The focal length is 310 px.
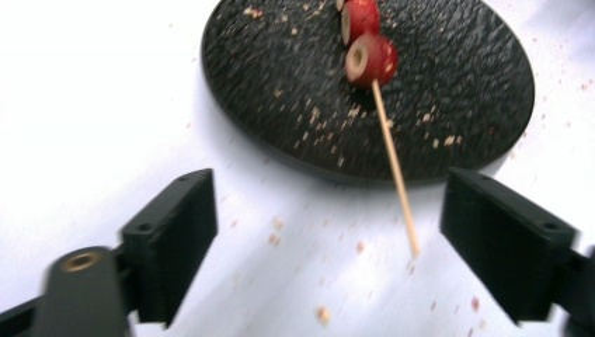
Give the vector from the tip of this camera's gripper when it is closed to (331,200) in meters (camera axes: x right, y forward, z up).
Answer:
(0.009, 0.051, -0.009)

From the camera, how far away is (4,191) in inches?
6.21

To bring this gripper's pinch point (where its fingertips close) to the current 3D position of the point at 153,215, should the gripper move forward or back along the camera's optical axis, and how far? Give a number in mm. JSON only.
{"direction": "back", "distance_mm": 43}

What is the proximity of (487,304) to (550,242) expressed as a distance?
0.327ft

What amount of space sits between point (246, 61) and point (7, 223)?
0.15 meters

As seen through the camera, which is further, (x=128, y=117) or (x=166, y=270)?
(x=128, y=117)

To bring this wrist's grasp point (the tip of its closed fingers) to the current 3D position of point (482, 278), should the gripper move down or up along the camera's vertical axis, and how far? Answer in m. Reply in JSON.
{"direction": "down", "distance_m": 0.023}

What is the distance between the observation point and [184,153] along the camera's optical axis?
0.571 feet

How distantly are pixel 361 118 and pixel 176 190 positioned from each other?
0.12 m

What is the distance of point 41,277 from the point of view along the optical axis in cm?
13.9

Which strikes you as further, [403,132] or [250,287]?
[403,132]

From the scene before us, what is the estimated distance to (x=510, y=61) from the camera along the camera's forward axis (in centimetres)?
19.7

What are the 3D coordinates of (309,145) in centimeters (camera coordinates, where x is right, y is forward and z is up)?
(0.6, 15.9, 1.2)

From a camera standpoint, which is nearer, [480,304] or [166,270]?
[166,270]

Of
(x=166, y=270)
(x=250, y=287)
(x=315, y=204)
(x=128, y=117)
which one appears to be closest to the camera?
(x=166, y=270)

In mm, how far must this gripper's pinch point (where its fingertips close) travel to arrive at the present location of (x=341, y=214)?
52

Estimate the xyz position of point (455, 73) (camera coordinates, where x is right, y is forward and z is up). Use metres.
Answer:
(0.104, 0.201, 0.063)

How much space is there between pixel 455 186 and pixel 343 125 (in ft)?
0.30

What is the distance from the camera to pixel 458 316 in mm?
139

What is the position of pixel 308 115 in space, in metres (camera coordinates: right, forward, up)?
(0.006, 0.176, 0.030)

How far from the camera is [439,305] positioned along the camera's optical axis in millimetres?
141

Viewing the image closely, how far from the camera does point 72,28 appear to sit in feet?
0.72

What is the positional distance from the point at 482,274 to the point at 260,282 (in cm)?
9.3

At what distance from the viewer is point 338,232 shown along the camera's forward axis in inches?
6.14

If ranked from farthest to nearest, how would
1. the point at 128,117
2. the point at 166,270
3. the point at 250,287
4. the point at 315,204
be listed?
the point at 128,117
the point at 315,204
the point at 250,287
the point at 166,270

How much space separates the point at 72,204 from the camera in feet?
0.51

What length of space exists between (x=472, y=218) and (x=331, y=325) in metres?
0.08
